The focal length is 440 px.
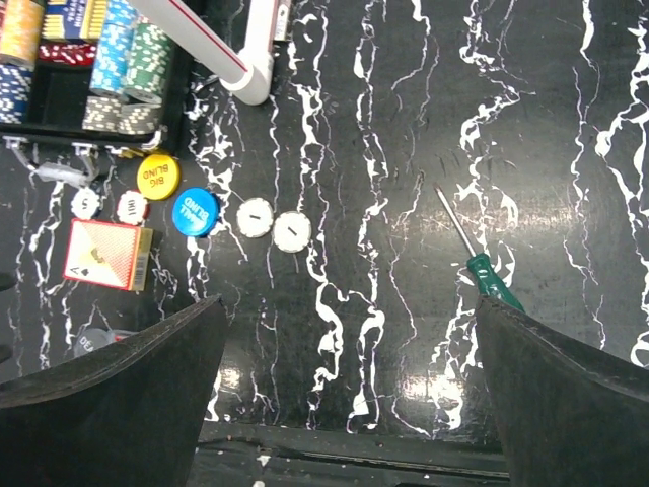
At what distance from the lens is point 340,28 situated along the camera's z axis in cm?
42.9

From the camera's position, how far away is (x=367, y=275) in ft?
1.298

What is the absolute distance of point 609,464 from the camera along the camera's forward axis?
6.7 cm

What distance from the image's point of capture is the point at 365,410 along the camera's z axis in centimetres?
38.5

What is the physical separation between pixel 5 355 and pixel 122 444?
0.422 metres

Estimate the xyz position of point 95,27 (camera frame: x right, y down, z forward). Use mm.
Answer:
(-250, -236, 498)

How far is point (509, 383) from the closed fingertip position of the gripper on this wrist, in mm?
57

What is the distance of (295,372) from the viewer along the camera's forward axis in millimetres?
411

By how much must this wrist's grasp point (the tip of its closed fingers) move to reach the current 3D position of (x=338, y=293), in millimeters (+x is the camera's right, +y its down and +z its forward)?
(5, 26, 255)

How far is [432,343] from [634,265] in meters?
0.170

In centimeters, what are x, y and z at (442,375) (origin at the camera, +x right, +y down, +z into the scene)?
(10.0, 11.2, 36.5)

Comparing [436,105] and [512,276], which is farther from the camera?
[436,105]

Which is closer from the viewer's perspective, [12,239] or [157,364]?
[157,364]

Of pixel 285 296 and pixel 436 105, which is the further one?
pixel 285 296

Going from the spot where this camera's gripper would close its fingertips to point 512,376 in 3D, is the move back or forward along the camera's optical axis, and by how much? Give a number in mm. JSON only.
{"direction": "back", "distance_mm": 39}

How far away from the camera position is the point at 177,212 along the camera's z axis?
0.462 m

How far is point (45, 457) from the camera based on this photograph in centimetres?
6.5

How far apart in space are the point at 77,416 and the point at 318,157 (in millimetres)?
370

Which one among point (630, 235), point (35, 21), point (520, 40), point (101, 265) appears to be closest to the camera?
point (630, 235)

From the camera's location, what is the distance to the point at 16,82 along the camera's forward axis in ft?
1.698

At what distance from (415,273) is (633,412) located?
32.2cm

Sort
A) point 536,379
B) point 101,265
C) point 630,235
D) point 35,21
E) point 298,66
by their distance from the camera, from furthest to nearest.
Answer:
point 35,21 > point 101,265 > point 298,66 > point 630,235 > point 536,379

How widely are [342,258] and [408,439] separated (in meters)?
0.168

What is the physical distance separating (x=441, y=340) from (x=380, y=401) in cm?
7.6

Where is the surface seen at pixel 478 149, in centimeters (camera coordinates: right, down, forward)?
(13.3, -8.1, 37.2)

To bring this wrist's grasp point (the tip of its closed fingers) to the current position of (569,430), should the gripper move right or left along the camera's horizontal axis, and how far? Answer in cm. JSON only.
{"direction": "right", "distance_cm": 3.8}

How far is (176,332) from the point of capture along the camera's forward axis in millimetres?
111
